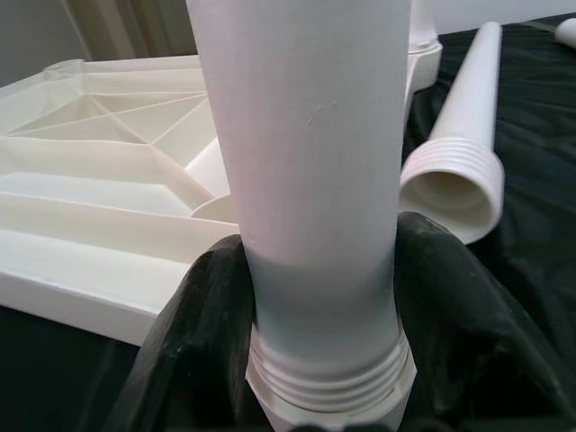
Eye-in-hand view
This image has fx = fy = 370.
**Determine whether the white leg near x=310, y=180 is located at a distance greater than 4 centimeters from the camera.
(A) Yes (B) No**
(A)

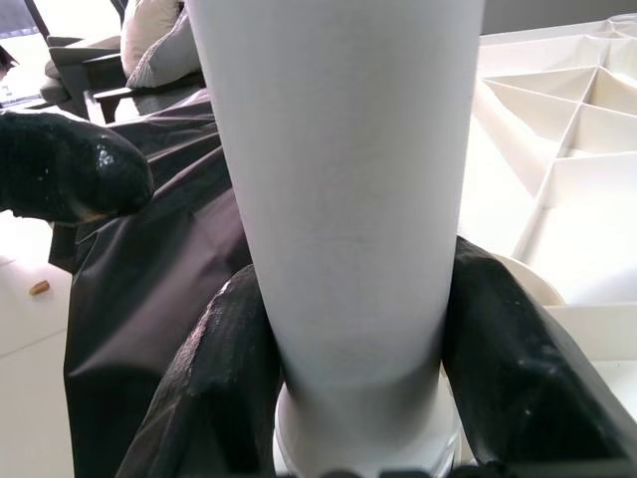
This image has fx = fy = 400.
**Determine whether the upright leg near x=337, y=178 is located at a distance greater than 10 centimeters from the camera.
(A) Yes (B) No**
(B)

